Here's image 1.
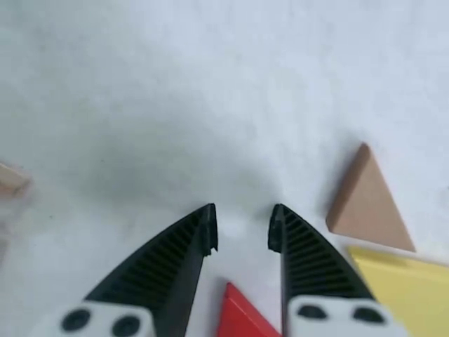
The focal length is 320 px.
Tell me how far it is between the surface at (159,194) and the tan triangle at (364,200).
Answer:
Looks like 8 cm.
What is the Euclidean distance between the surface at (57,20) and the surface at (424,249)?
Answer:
It's about 15 cm.
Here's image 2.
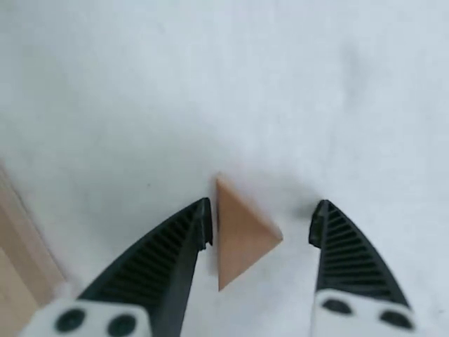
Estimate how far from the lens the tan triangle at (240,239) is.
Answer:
Its depth is about 12 cm.
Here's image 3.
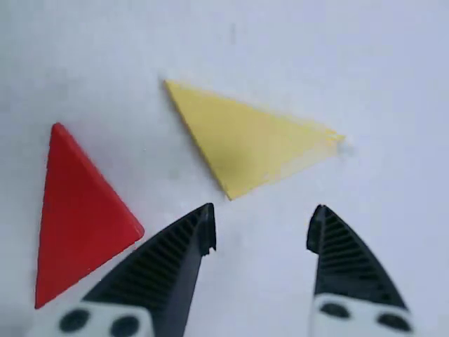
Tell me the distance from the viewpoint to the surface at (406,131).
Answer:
The camera is 17 cm from the surface at (406,131).
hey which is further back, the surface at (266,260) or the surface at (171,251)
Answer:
The surface at (266,260) is more distant.
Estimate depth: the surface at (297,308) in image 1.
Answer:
That's 8 cm.
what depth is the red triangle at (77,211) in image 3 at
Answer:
16 cm or so.
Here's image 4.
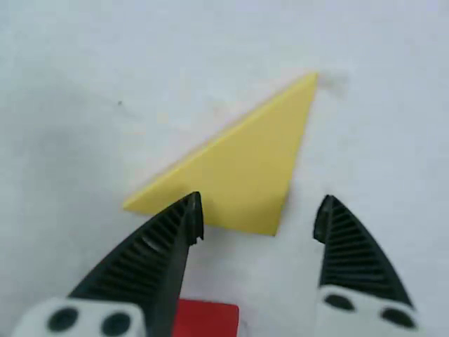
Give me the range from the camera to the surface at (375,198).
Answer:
Around 13 cm.
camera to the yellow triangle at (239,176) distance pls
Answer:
Somewhere near 14 cm.
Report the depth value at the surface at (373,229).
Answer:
Its depth is about 14 cm.
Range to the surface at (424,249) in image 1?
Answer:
I'd say 12 cm.
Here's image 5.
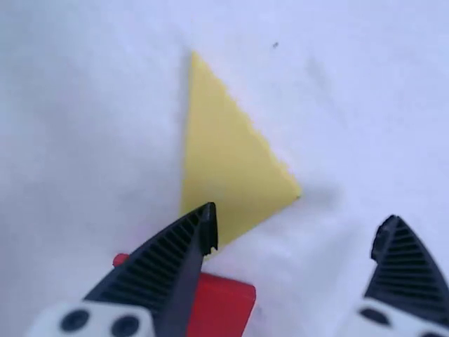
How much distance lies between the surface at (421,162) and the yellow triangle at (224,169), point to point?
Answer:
8 cm
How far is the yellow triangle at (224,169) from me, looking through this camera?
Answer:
I'd estimate 13 cm.
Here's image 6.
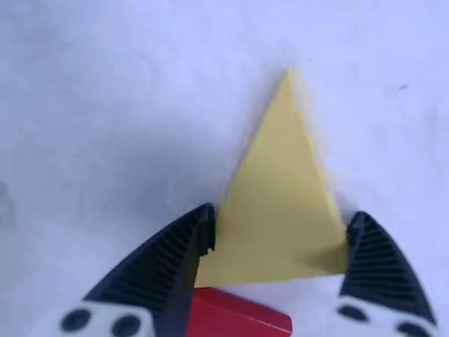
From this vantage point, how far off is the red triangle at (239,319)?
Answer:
The depth is 14 cm.
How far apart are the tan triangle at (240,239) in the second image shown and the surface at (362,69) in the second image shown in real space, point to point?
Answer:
Estimated: 7 cm.
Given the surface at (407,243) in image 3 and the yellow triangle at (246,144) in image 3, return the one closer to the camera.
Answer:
The yellow triangle at (246,144) in image 3 is nearer.
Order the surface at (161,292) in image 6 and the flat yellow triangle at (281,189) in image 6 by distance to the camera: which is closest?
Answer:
That's the surface at (161,292) in image 6.
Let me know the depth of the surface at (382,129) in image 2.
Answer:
That's 11 cm.
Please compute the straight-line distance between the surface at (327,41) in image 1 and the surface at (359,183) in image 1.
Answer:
Estimated: 5 cm.
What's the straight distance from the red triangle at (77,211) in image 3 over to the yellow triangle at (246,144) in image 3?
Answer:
About 9 cm apart.
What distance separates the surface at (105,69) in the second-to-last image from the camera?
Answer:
Roughly 12 cm from the viewpoint.
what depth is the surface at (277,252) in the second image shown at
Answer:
That's 13 cm.
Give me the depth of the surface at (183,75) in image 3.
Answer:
Estimated at 15 cm.
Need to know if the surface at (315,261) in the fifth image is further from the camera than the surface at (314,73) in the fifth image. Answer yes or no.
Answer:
Yes
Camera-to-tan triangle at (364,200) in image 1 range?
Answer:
Approximately 11 cm.
